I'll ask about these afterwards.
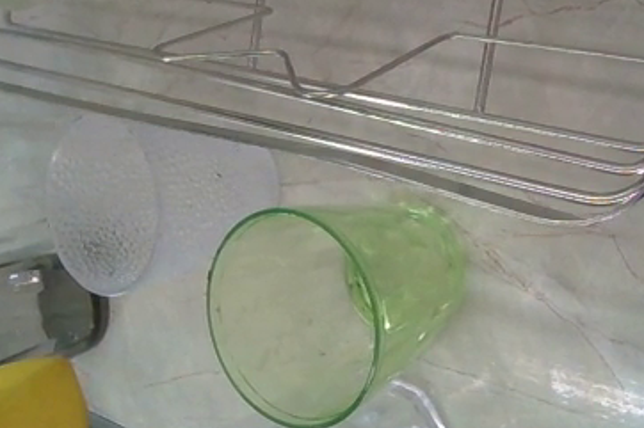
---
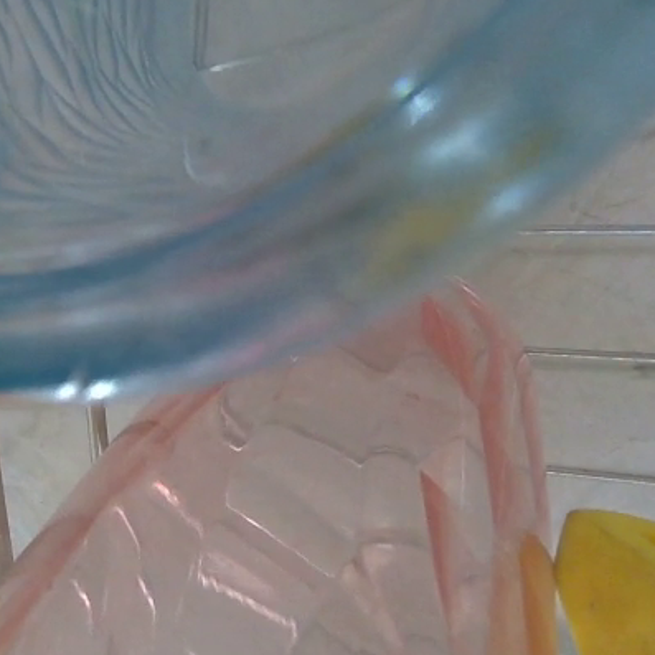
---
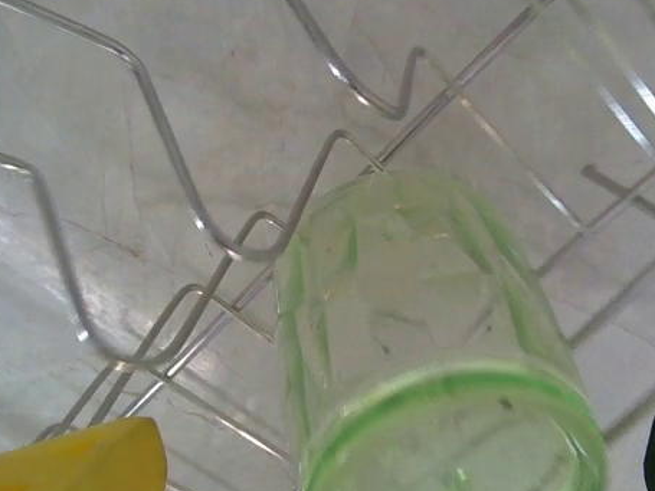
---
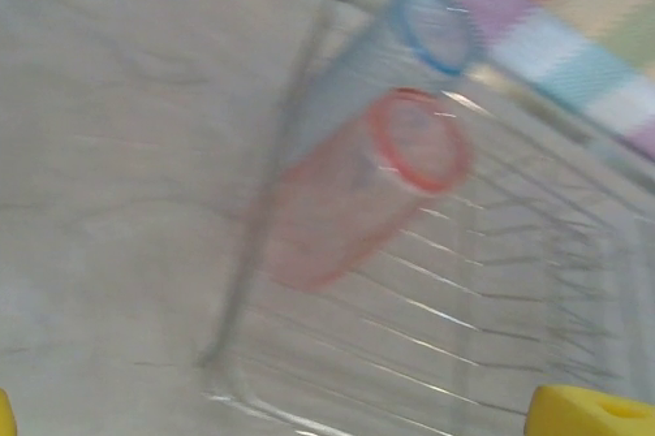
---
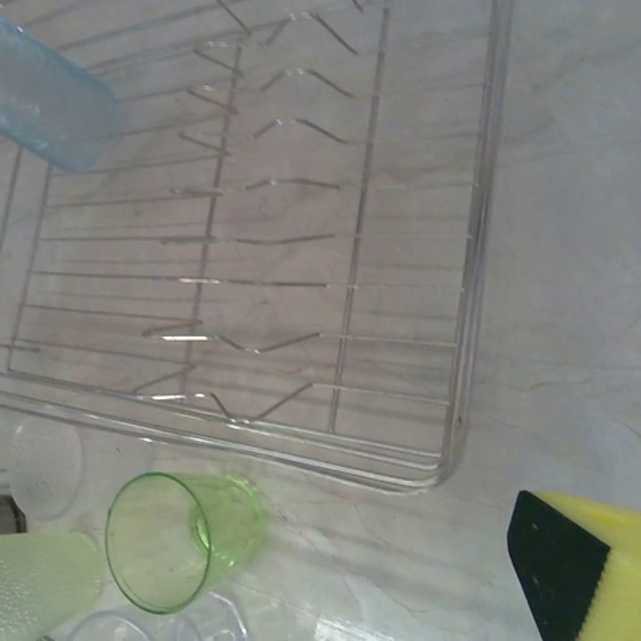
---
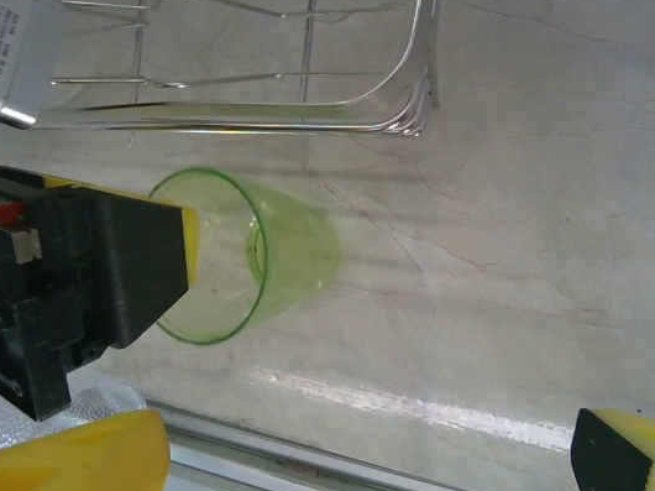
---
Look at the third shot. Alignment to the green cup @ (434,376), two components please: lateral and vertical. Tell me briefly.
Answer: 4 mm right and 11 mm up in the gripper frame.
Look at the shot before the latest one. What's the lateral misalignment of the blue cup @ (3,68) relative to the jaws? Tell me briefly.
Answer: 172 mm left, approximately.
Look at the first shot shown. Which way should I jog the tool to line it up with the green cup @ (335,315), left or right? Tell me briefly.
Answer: The answer is left.
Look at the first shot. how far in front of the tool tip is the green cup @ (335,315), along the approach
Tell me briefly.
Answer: 163 mm or so.
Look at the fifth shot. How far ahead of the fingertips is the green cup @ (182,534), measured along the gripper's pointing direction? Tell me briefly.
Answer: Approx. 189 mm.
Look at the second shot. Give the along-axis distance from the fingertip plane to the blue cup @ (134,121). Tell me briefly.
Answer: Around 114 mm forward.
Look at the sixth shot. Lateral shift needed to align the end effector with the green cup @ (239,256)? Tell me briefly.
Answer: Something like 75 mm left.
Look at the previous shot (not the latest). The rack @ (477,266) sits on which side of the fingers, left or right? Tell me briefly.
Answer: right
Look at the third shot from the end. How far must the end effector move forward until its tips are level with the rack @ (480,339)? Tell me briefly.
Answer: 288 mm.
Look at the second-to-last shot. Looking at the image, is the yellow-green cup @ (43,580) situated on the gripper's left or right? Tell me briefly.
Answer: Pretty sure it's left.
